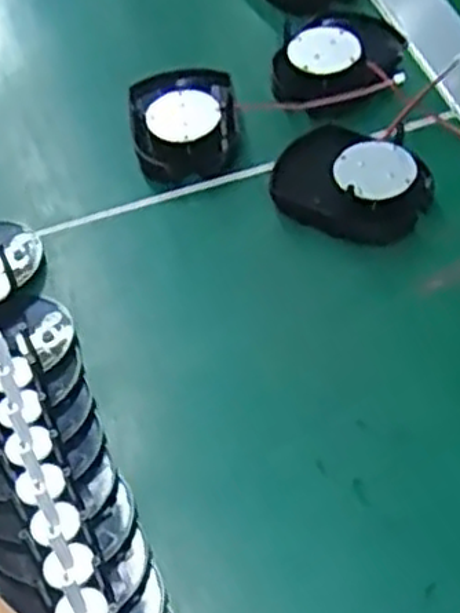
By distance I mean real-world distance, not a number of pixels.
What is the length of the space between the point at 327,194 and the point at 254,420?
12.6 cm

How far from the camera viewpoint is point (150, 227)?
1.518 feet

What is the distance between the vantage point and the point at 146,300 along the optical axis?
16.95 inches

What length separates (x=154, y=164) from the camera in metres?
0.47

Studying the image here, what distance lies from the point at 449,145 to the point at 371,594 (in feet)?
0.83

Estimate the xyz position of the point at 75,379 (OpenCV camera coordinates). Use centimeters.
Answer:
(-7.2, 3.4, 39.0)

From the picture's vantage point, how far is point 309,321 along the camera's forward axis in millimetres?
417

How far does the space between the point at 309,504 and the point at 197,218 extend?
17.7 cm

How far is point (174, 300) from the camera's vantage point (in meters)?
0.43

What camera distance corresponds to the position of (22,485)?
34.7cm

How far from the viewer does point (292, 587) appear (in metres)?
0.34

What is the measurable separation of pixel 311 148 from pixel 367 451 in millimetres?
168

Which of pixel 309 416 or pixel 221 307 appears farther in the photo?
pixel 221 307

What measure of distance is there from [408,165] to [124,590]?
249 millimetres

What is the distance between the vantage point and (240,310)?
0.43 meters

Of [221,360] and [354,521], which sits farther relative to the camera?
[221,360]

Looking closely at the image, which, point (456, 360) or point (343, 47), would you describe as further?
point (343, 47)

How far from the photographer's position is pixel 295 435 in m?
0.38

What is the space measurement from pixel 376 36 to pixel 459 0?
2.684ft

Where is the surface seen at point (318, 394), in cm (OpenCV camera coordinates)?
(4.1, 4.2, 39.5)

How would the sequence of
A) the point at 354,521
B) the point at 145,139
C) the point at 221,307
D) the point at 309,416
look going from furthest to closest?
the point at 145,139 → the point at 221,307 → the point at 309,416 → the point at 354,521

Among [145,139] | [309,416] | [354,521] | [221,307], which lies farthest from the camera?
[145,139]

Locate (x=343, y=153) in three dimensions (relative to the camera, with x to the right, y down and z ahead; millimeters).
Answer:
(56, -74, 443)
